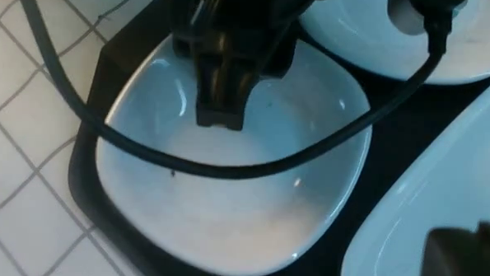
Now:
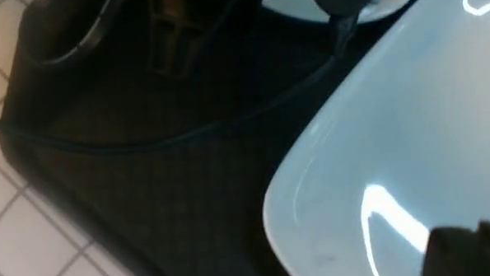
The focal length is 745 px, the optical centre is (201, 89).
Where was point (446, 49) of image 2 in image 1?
out of view
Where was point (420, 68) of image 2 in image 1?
out of view
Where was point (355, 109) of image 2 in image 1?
[447, 170]
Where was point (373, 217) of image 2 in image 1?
out of view
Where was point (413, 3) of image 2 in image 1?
out of view
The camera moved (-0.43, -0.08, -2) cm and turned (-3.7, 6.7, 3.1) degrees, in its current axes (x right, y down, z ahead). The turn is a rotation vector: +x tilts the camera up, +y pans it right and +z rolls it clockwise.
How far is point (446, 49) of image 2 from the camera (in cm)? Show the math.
Match in image 1: out of view, so can't triangulate
Depth by eye ≈ 41.7 cm
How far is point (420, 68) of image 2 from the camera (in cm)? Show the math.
Match in image 1: out of view, so can't triangulate
Depth by eye ≈ 41.4 cm
